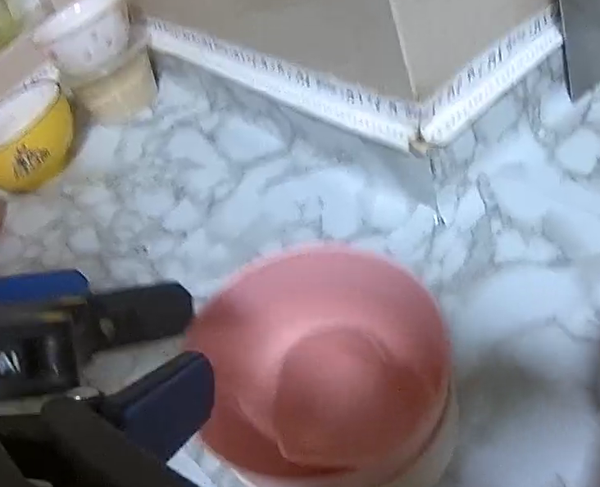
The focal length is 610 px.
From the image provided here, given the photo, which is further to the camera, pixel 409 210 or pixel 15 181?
pixel 15 181

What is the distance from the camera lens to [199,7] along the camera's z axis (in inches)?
20.57

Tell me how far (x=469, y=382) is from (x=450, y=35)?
208 mm

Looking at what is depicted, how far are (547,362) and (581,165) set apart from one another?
0.159m

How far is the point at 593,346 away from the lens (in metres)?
0.295

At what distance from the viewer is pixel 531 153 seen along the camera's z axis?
1.340 feet

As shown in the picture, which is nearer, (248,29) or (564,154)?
(564,154)

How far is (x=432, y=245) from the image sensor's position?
1.255 ft

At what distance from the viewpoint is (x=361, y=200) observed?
43.2cm

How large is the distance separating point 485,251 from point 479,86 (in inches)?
4.36

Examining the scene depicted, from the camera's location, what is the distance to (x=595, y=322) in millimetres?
304

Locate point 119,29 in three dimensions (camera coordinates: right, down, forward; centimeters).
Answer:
(-19.4, -21.6, 58.9)

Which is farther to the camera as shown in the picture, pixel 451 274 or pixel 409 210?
pixel 409 210

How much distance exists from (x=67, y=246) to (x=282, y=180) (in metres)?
0.208

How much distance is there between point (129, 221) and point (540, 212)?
1.094 feet

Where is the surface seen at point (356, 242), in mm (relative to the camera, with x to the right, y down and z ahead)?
(37, -1, 407)

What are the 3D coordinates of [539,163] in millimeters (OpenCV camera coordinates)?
(166, -56, 399)

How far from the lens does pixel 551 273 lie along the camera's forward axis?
0.336m

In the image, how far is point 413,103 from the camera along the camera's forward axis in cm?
36.5

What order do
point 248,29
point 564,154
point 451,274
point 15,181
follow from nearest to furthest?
point 451,274
point 564,154
point 248,29
point 15,181

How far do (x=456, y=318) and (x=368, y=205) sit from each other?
121 mm

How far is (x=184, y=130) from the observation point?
58.7 centimetres

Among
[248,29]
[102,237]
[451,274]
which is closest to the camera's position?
[451,274]
